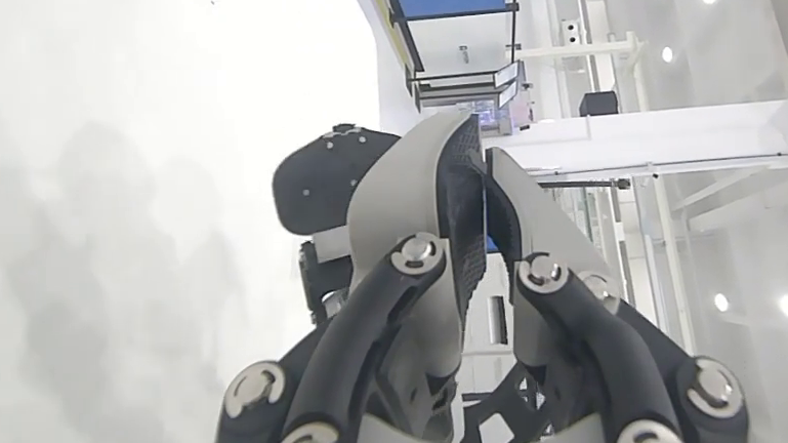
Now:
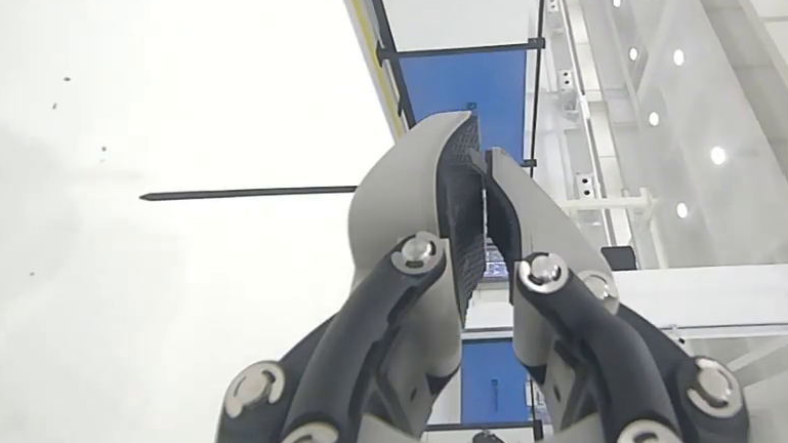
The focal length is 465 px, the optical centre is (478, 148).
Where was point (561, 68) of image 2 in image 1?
out of view
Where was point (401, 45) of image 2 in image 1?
out of view
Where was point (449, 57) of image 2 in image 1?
out of view
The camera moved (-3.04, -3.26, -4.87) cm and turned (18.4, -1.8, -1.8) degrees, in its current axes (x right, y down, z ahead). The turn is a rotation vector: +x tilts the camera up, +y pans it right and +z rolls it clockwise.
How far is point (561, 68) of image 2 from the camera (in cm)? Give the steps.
Match in image 1: out of view, so can't triangulate
Estimated depth ≈ 586.7 cm
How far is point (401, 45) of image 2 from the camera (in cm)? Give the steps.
Match in image 1: out of view, so can't triangulate
Estimated depth ≈ 271.8 cm
